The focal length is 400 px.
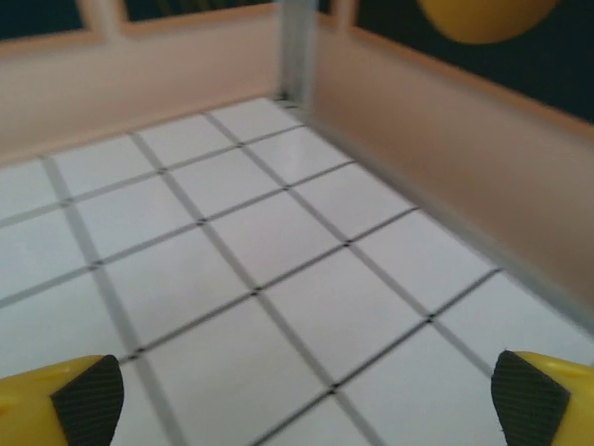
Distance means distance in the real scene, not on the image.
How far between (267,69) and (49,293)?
0.440 meters

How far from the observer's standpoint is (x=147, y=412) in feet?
0.821

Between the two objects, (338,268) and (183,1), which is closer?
(338,268)

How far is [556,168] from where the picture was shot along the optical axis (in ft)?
1.180

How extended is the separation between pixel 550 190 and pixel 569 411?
36.2 cm

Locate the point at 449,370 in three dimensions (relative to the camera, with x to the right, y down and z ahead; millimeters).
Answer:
(110, 106, 280)

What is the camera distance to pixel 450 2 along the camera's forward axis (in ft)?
1.313

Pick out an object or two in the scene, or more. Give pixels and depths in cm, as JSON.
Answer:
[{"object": "metal post", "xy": [296, 40], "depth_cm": 58.0}]

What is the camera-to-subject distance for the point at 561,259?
14.59 inches

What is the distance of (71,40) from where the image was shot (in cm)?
43.7

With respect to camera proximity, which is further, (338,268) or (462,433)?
(338,268)

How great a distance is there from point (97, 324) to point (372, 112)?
1.338ft

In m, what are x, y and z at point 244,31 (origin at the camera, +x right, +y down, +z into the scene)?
(-0.073, -0.266, 0.552)

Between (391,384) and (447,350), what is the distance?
0.054 m

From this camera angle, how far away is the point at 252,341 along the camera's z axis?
291 mm

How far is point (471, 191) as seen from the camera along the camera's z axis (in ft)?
1.421

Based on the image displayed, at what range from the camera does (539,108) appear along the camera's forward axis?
36.0cm

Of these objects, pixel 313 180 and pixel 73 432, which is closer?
pixel 73 432
